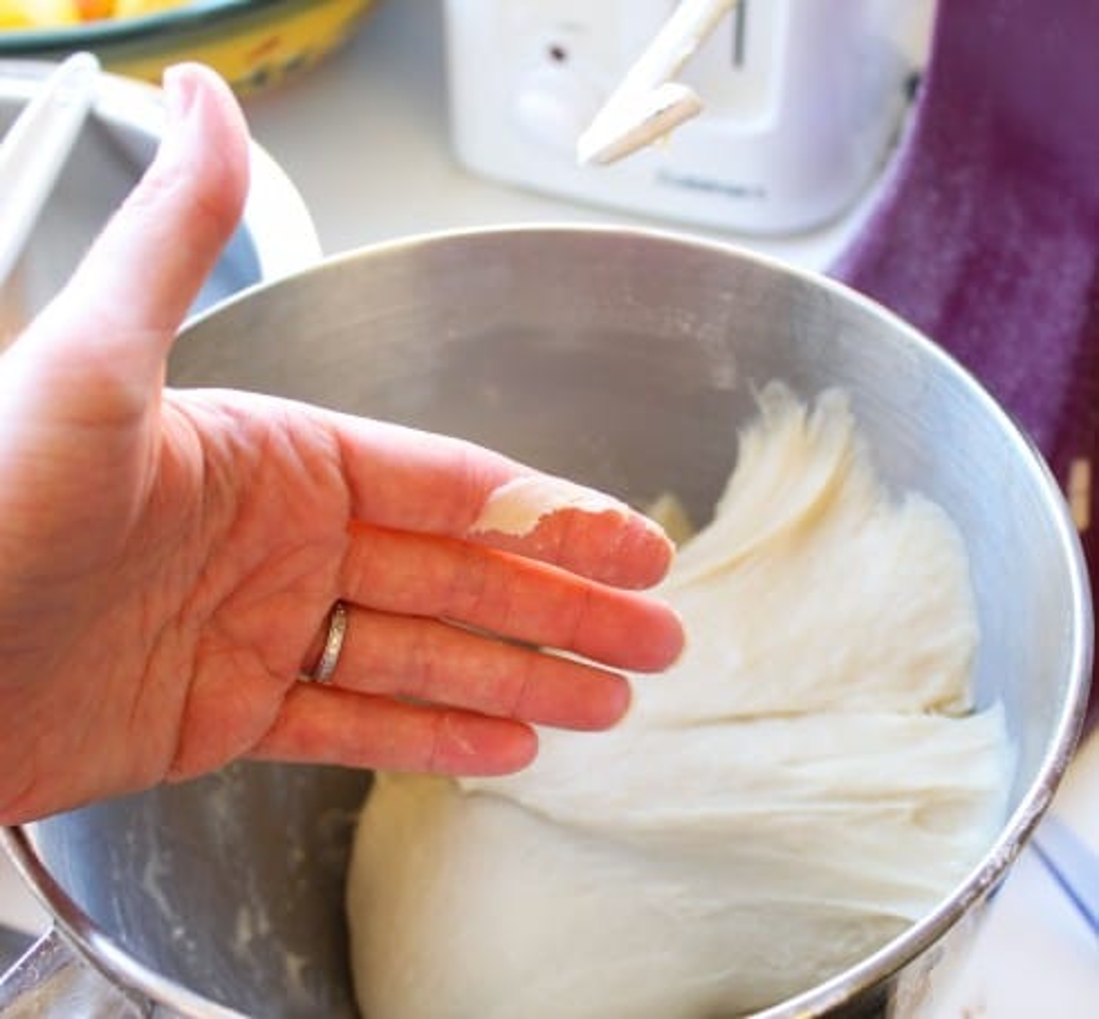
Prompt: Work out how far the silver ring at (333,645) is from the camera's viewpoint. (Unit: mm)
Response: 504

Prompt: Okay, and how long is the silver ring at (333,645)? (Unit: mm)
Response: 18

